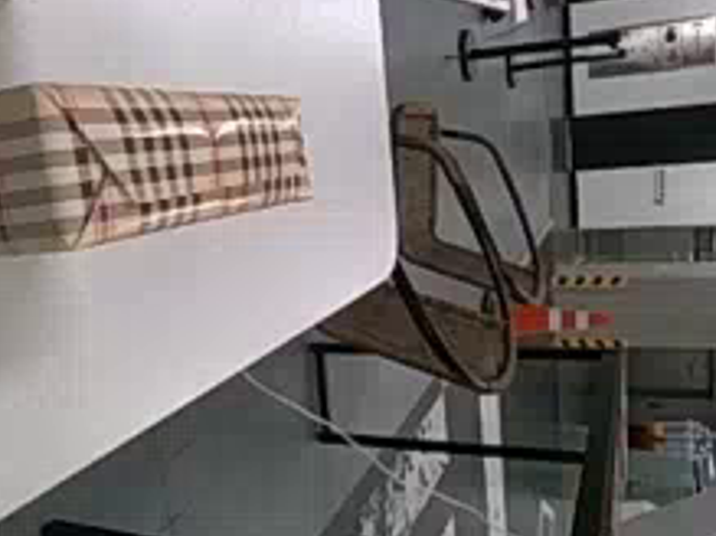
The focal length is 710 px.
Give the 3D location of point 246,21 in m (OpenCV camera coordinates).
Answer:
(-0.063, -0.138, 0.396)

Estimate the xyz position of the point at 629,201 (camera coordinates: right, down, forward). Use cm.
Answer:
(363.2, -90.1, 973.0)

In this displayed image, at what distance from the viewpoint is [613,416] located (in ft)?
4.917

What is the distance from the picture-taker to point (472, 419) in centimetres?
447.0

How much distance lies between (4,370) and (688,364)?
1082.4cm

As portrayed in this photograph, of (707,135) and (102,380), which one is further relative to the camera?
(707,135)

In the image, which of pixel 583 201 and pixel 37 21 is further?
pixel 583 201

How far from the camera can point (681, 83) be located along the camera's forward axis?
30.324 ft

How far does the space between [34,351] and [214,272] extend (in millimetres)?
121

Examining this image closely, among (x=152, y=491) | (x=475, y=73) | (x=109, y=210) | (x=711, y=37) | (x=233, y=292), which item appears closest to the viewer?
(x=109, y=210)

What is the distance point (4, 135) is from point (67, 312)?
6.09 inches

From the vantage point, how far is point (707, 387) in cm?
989.6

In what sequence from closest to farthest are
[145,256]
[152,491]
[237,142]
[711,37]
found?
1. [237,142]
2. [145,256]
3. [152,491]
4. [711,37]

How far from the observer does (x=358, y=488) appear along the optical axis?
106.01 inches

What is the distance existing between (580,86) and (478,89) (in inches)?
207.01

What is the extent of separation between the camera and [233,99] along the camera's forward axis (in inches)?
6.98

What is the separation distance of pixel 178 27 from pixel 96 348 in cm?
15.8

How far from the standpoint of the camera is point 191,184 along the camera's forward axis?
0.156 meters

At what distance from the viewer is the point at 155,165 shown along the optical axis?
143 mm

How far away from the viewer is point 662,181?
9544 millimetres

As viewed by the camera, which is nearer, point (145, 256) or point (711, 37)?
point (145, 256)

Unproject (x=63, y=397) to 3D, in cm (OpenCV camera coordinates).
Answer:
(-11.2, 4.9, 26.4)

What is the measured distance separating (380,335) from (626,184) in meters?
9.171
